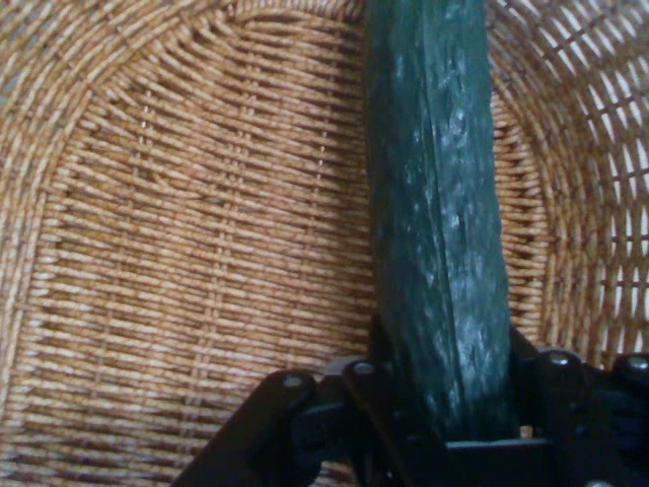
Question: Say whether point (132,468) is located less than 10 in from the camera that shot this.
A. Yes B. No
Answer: A

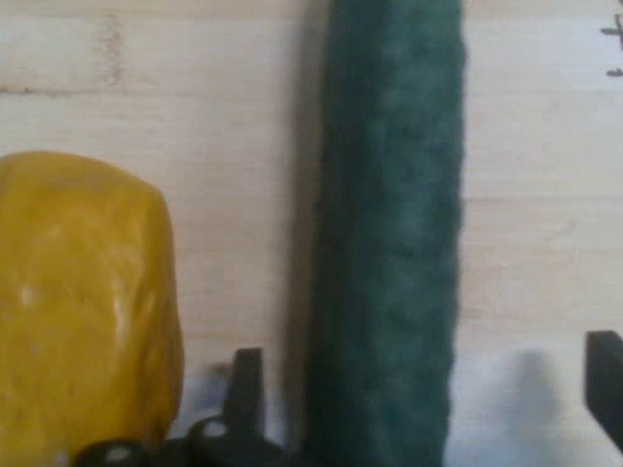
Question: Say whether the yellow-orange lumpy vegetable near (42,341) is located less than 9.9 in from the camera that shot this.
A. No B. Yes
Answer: B

